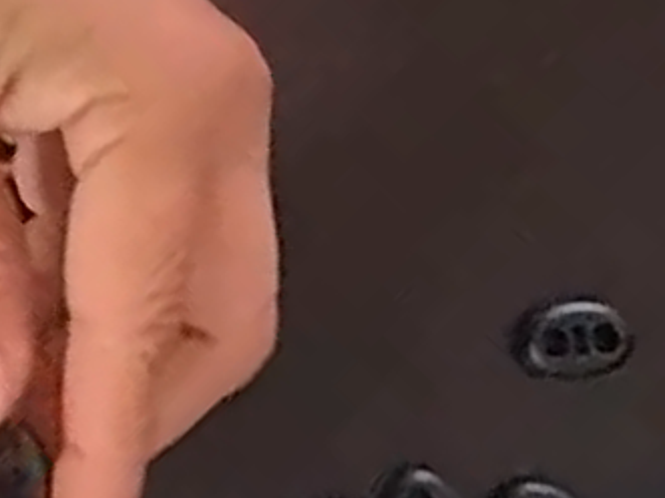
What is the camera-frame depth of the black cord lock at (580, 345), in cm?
27.6
